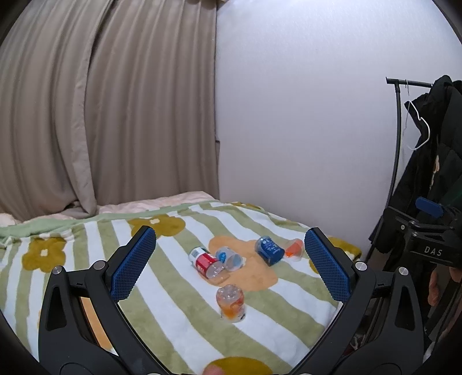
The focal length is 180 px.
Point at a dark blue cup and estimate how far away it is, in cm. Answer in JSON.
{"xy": [269, 250], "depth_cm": 51.5}
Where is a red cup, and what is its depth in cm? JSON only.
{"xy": [206, 261], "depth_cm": 46.1}
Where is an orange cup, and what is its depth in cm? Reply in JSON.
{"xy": [230, 301], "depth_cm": 29.9}
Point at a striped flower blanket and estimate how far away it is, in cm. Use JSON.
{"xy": [86, 259], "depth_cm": 42.2}
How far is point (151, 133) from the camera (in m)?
1.040
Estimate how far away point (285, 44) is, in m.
0.758
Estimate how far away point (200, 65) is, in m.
1.119
